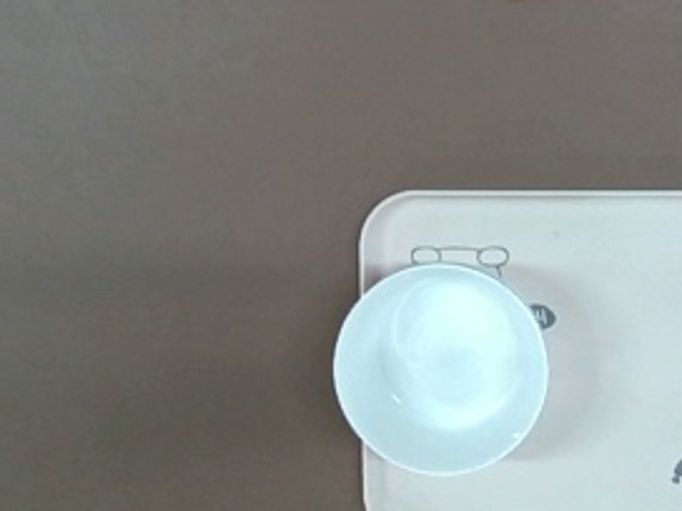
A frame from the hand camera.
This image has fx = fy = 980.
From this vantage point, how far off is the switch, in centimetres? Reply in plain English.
No switch in view, so I can't say.
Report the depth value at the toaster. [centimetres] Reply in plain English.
There isn't a toaster in this view.
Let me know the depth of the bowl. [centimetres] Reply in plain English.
The depth of the bowl is 58.8 cm.
